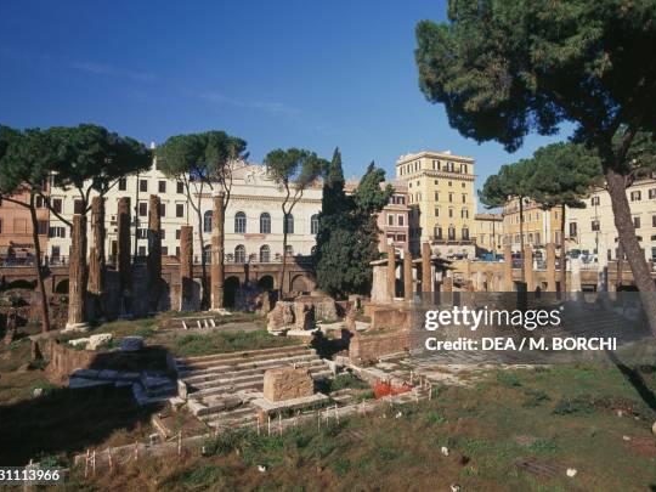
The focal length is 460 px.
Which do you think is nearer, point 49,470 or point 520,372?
point 49,470

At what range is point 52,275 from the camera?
33.0 meters

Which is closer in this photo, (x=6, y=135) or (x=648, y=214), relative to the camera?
(x=6, y=135)

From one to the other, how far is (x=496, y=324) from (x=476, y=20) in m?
14.3

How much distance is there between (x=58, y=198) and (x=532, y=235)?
4999 cm

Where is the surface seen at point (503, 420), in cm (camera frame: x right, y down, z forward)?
(392, 391, 1019)

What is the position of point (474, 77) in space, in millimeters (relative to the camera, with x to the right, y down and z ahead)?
(3612, -4160, 11273)

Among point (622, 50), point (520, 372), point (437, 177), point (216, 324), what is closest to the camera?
point (622, 50)

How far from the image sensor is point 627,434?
9.10 metres

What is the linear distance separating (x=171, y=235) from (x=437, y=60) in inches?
1488

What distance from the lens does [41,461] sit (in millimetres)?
8192

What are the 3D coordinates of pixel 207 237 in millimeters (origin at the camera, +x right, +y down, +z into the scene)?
(-11688, -819, 45245)

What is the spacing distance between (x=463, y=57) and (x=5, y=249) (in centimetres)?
4210

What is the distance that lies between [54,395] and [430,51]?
14002 mm

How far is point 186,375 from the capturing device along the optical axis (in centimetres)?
1333

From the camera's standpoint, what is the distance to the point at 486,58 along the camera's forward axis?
11.0 m

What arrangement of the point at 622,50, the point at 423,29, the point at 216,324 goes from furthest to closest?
the point at 216,324 → the point at 423,29 → the point at 622,50

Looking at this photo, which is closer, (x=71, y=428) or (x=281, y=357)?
(x=71, y=428)

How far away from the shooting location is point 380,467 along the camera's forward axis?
8.01 metres

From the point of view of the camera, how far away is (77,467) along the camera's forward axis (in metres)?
8.09

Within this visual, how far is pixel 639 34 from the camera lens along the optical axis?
9337 mm

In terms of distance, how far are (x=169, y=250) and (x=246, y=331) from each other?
28882mm

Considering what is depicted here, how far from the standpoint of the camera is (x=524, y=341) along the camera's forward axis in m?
19.3
